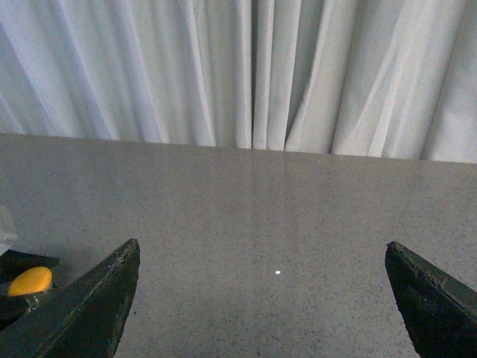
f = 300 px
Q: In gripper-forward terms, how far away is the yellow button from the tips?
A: Looks like 12.8 cm.
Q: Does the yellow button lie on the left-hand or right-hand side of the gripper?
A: Left, that's it.
